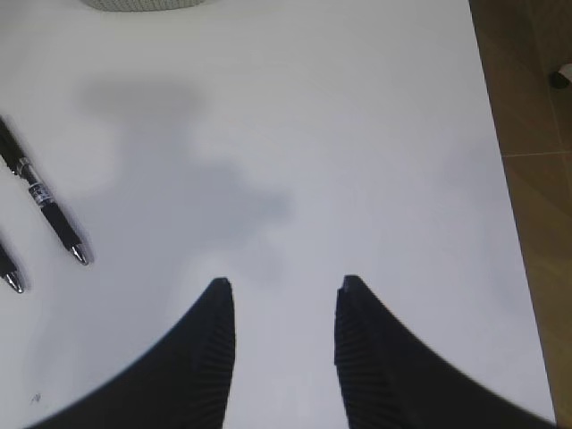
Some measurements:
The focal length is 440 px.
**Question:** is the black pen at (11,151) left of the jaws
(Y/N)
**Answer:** Y

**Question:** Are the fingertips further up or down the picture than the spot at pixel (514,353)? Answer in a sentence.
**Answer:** In the picture, the fingertips appear further up.

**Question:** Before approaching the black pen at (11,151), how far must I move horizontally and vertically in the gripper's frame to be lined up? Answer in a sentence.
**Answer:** The alignment correction needed for the black pen at (11,151) in the tool frame is 20.5 cm to the left and 3.5 cm down.

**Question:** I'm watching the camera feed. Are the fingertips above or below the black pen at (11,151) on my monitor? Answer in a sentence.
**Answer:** In the photo, the fingertips are below the black pen at (11,151).

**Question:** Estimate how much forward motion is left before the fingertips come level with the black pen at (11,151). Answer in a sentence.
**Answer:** Ignoring sideways offset, the black pen at (11,151) is ahead of the fingertips along the gripper's axis by 23.0 cm.

